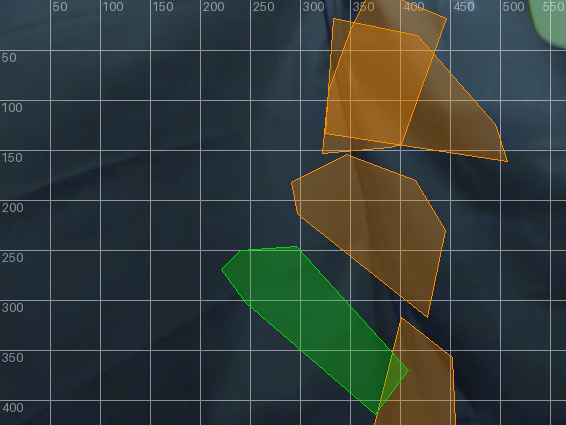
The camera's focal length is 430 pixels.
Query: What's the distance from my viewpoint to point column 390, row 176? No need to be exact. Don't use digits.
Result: sixty-nine centimetres
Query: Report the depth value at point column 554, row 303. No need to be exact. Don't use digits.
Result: fifty-two centimetres
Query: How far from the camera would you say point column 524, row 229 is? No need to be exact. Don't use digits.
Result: fifty-five centimetres
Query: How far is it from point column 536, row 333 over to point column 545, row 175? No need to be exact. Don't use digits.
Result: twenty-nine centimetres
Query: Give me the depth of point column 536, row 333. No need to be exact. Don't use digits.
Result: fifty-five centimetres
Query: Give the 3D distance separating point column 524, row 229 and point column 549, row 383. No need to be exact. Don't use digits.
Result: thirty centimetres
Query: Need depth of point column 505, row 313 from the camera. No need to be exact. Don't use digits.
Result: fifty-eight centimetres
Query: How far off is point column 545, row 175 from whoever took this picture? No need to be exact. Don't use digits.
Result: fifty-two centimetres
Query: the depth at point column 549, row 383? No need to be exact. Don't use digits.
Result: fifty-four centimetres
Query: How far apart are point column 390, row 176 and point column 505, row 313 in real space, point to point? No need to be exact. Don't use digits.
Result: thirty-two centimetres
